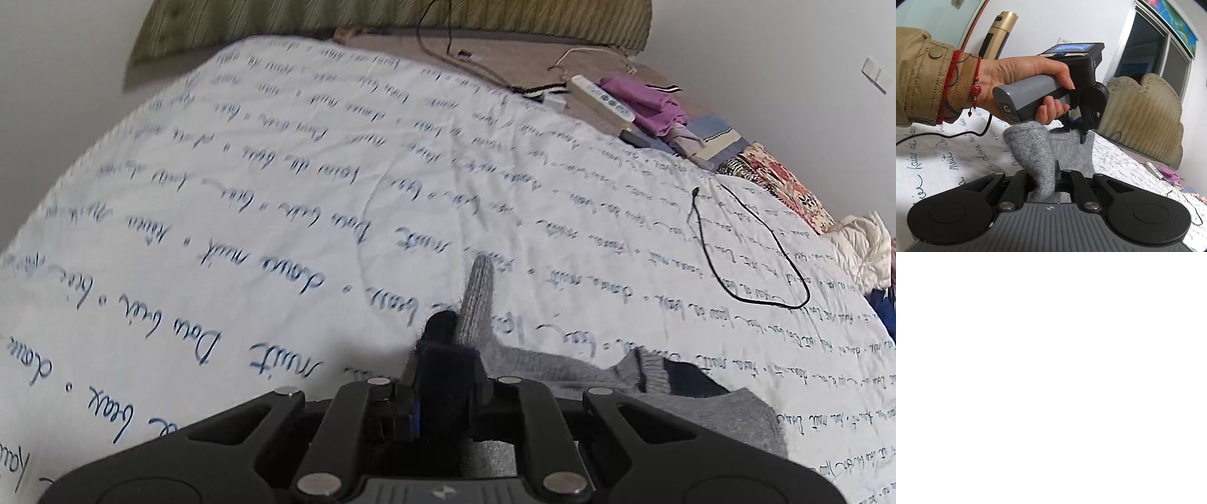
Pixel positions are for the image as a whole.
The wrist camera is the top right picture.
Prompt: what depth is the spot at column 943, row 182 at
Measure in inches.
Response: 6.1 inches

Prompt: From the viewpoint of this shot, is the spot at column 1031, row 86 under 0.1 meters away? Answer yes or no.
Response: no

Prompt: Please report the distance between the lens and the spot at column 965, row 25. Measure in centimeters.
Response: 68.3 centimeters

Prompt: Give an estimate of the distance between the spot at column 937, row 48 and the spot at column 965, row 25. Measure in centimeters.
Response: 100.0 centimeters

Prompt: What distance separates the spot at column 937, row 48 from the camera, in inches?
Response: 3.7 inches

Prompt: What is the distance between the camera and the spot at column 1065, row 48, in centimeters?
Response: 21.5 centimeters

